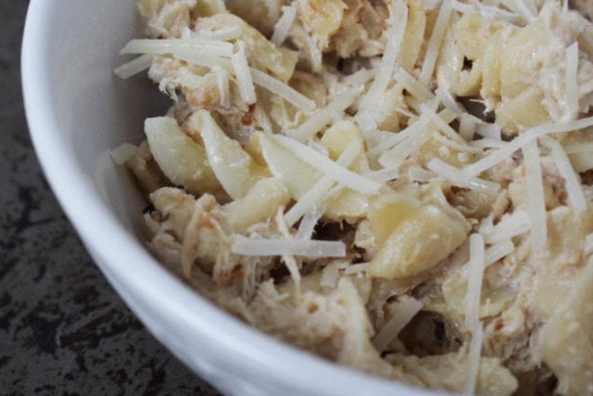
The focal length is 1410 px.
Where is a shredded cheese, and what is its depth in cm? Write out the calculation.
Location: (287, 248)
Opposite edges: (233, 244), (346, 250)
Size in the image = sqrt((346 - 233)**2 + (250 - 244)**2) = 113 px
Physical size ~ 2.0 cm
Depth = focal length * physical size / size in the image = 1410 * 2.0 / 113 = 25.0 cm
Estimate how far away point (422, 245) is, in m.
0.24
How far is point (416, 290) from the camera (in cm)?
25.3
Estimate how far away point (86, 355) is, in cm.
28.6
